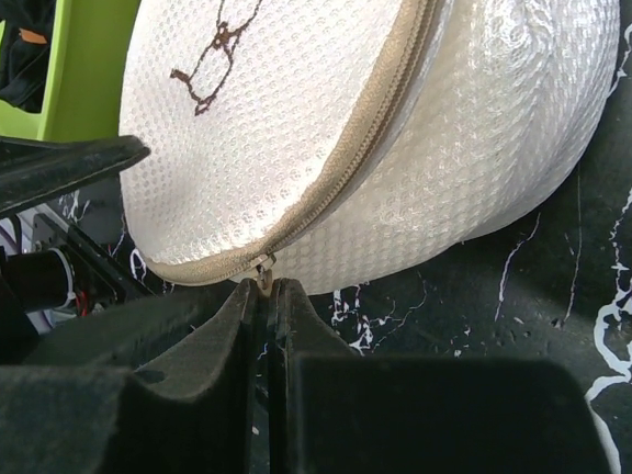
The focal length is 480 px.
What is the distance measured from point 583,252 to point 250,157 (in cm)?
15.3

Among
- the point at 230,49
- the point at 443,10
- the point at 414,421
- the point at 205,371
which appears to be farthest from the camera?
the point at 230,49

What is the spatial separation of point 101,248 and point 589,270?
41.5 cm

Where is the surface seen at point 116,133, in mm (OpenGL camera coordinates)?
(-174, 90, -406)

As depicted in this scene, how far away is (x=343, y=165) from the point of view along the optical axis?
0.365 feet

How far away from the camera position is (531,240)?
0.706 ft

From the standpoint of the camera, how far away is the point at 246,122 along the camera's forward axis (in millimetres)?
128

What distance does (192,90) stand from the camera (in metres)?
0.141

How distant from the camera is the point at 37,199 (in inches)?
4.54

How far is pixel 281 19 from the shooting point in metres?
0.123

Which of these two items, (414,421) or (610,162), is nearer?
(414,421)

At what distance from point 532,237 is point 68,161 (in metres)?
0.187

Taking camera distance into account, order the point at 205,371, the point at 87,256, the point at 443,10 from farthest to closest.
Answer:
the point at 87,256
the point at 443,10
the point at 205,371

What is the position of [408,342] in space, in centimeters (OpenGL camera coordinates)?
(4.9, -5.7, -25.9)

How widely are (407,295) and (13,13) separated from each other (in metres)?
0.391

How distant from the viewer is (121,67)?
369 millimetres

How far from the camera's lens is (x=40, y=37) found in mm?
409

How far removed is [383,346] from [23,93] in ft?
1.082

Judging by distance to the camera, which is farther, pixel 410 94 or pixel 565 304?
pixel 565 304

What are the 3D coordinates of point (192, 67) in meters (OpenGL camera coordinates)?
(-0.037, 0.051, -0.141)

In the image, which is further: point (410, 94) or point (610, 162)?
point (610, 162)

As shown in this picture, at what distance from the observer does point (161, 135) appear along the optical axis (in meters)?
0.147
